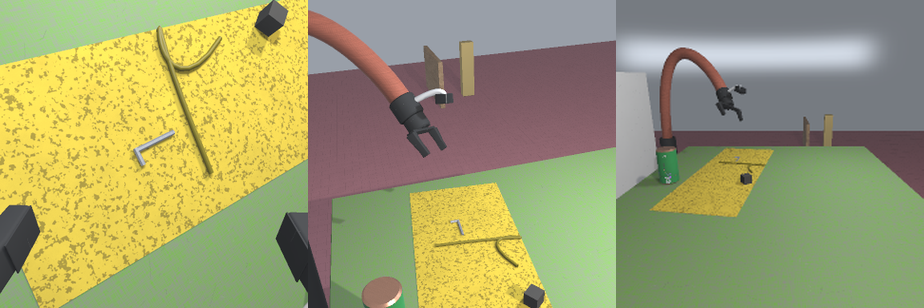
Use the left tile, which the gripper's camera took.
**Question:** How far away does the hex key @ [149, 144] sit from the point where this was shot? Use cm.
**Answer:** 29 cm

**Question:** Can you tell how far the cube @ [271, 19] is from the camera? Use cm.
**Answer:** 36 cm

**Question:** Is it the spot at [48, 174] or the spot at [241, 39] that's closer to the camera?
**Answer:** the spot at [48, 174]

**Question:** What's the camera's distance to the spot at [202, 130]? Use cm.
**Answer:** 33 cm

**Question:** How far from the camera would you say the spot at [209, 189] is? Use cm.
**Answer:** 32 cm

